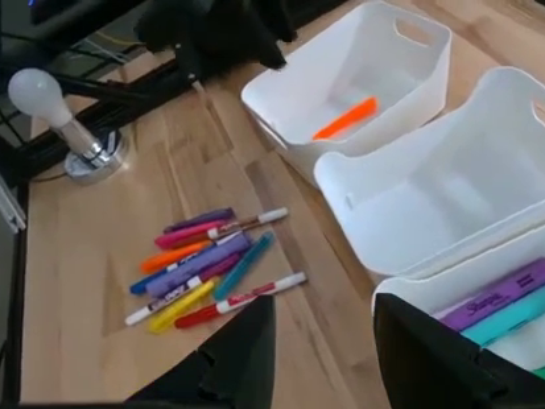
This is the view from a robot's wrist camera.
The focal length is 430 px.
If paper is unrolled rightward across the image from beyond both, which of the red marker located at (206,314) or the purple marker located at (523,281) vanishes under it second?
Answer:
the purple marker
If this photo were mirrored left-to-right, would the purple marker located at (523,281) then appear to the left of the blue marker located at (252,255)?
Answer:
yes
